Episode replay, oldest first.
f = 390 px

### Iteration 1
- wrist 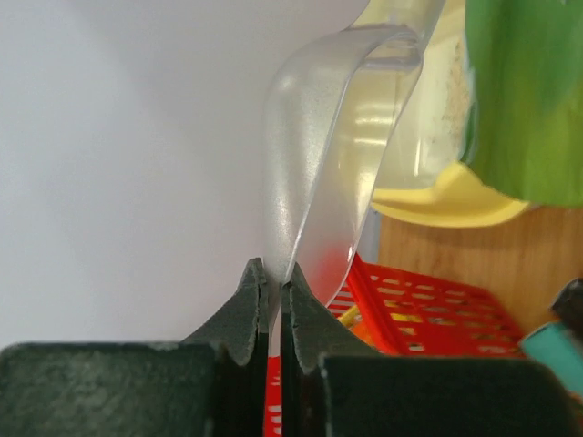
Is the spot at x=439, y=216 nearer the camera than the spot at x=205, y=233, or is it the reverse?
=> spot at x=439, y=216

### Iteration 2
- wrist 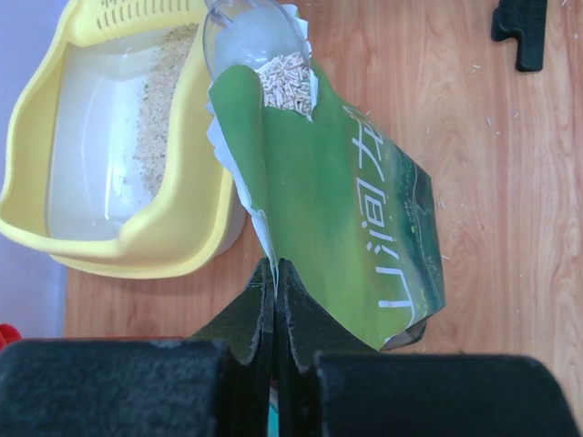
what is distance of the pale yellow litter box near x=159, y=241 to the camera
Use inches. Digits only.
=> 13.8
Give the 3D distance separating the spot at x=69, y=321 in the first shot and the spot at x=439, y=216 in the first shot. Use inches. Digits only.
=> 19.8

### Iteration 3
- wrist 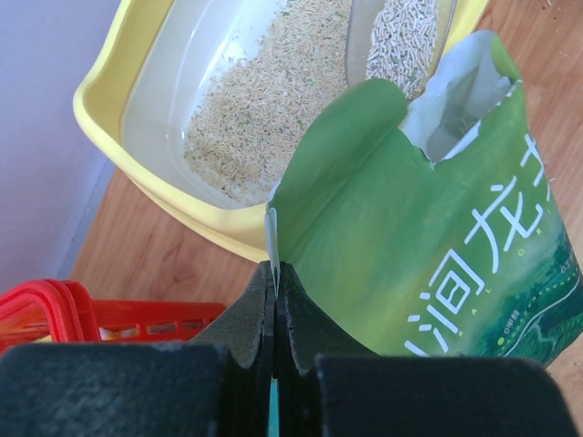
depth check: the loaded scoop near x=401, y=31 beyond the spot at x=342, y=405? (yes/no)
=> Yes
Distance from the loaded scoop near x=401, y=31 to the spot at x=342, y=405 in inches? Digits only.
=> 9.4

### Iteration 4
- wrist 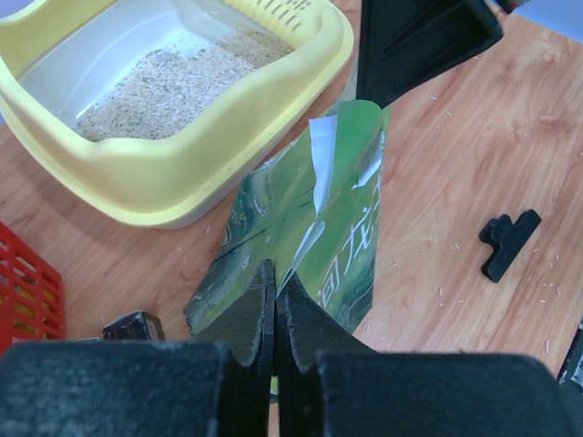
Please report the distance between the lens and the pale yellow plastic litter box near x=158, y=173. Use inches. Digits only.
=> 12.9
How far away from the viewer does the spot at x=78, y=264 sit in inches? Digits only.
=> 17.0
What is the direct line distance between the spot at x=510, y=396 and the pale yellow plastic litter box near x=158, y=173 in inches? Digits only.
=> 12.9
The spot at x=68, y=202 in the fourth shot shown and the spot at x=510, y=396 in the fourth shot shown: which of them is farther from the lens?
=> spot at x=68, y=202 in the fourth shot shown
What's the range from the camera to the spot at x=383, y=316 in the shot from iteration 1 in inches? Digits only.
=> 14.0

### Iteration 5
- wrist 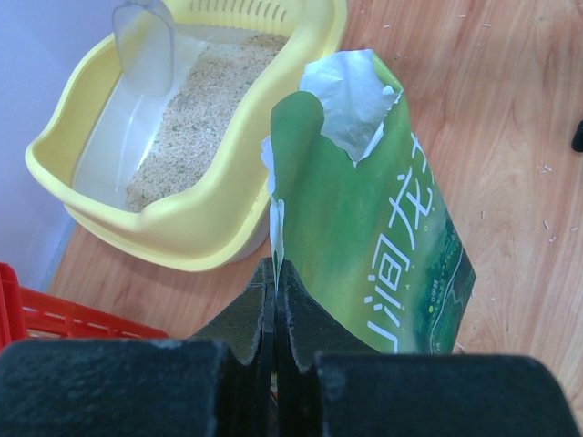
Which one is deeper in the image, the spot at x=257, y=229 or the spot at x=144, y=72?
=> spot at x=144, y=72

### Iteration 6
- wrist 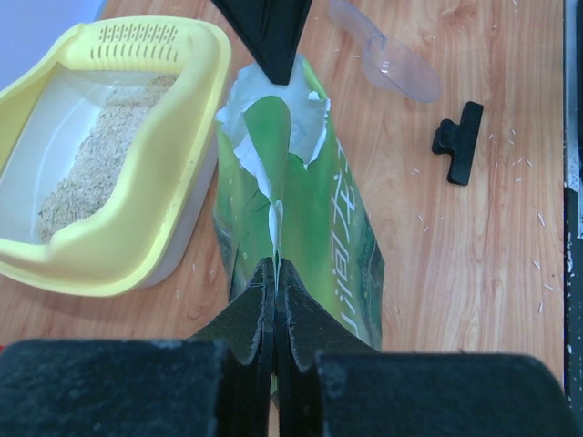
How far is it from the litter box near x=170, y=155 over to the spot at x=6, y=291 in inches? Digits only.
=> 13.5
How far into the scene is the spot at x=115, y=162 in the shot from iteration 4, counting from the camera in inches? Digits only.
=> 12.3
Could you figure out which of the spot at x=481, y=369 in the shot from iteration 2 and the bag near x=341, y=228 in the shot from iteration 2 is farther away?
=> bag near x=341, y=228 in the shot from iteration 2
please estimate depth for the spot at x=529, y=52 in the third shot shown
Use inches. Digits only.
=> 14.3
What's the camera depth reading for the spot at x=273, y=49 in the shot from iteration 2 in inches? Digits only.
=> 7.8
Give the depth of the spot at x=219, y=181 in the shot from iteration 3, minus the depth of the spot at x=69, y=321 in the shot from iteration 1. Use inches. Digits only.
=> -3.3
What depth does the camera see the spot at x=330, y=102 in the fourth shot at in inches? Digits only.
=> 20.7
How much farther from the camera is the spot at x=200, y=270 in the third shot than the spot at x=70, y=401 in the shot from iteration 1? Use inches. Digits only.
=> 16.7
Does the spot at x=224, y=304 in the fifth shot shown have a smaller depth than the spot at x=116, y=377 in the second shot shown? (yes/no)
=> No
